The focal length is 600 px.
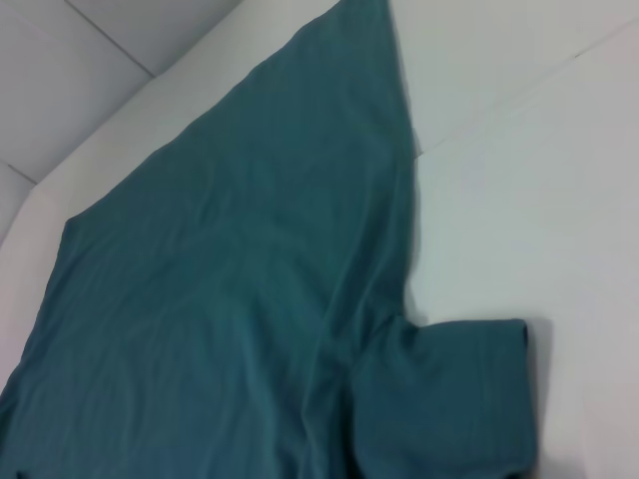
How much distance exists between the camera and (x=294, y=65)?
602 mm

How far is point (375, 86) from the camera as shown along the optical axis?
1.539ft

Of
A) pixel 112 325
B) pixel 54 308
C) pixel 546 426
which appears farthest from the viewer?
pixel 54 308

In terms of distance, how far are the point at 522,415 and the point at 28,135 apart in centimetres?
107.5

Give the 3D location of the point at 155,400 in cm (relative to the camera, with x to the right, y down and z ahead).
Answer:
(-12.0, 11.2, 43.0)

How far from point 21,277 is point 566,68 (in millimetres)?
792

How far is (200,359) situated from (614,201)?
0.281m

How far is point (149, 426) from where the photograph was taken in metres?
0.416

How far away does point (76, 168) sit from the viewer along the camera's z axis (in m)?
1.026

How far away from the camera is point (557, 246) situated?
0.890 feet

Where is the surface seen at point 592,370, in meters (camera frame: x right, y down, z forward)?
(0.100, 0.049, 0.229)

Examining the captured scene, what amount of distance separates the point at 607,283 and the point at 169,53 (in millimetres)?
867

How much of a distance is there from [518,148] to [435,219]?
5.7 centimetres

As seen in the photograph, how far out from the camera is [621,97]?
296 mm

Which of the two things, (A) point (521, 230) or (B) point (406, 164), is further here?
(B) point (406, 164)

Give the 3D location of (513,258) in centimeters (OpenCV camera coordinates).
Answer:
(8.8, 0.8, 28.4)

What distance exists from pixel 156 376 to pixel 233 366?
0.093 metres

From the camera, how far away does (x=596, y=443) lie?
21.3 cm

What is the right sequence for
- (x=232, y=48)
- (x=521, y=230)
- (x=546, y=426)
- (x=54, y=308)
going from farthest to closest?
1. (x=232, y=48)
2. (x=54, y=308)
3. (x=521, y=230)
4. (x=546, y=426)

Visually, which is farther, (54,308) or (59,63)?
(59,63)

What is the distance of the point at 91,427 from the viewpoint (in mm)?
472

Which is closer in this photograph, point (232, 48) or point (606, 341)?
point (606, 341)

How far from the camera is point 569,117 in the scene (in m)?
0.312
